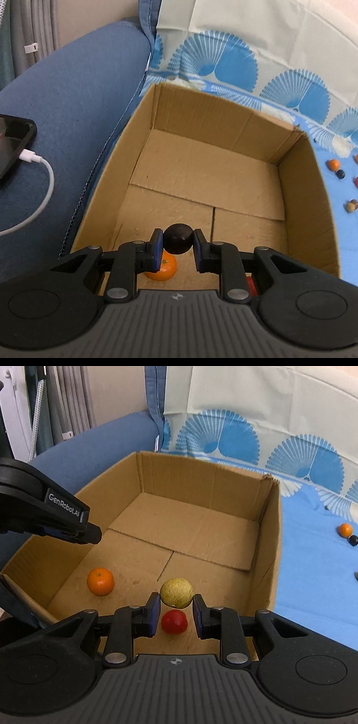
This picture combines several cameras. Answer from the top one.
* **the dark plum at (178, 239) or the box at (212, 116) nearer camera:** the dark plum
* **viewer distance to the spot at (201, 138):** 37 cm
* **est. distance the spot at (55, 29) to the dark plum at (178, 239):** 94 cm
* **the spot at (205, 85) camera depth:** 54 cm
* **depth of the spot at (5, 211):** 12 cm
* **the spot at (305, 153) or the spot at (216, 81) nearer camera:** the spot at (305, 153)
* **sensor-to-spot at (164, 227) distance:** 27 cm
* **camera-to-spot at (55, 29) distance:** 56 cm
